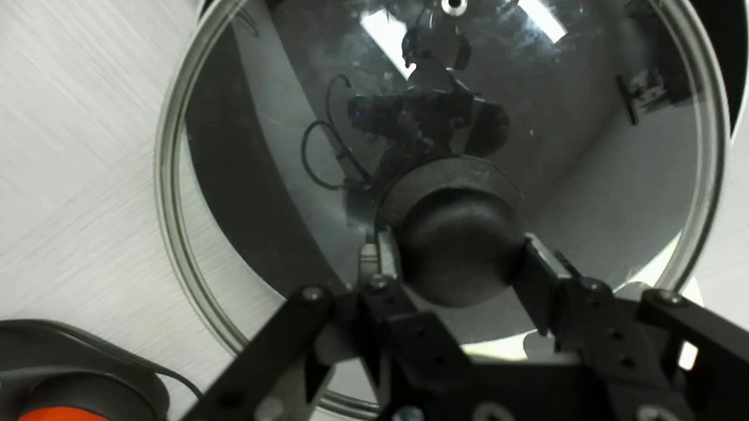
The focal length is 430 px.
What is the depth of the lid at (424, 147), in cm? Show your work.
Physical size ≈ 25.6 cm
Edge pixels: (157, 186), (725, 105)
Size in the image = sqrt((725 - 157)^2 + (186 - 105)^2) = 574 px
Distance from the camera = focal length * physical size / size in the image = 430 * 25.6 / 574 = 19.2 cm
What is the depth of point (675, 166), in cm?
20.0
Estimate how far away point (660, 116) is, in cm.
19.2
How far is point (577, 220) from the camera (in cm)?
20.9
